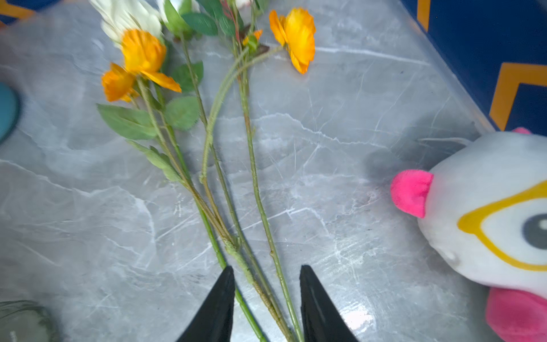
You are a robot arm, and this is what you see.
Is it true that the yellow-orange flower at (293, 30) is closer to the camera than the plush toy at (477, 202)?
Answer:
no
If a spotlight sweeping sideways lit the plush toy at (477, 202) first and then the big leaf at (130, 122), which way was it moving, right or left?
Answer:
left
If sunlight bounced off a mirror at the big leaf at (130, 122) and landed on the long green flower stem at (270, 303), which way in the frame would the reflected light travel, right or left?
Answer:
right
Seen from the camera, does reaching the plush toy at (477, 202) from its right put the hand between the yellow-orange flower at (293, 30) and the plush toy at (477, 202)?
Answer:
no
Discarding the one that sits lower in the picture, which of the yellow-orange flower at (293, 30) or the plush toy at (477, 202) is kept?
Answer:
the yellow-orange flower
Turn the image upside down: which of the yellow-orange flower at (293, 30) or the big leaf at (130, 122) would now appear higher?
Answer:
the big leaf
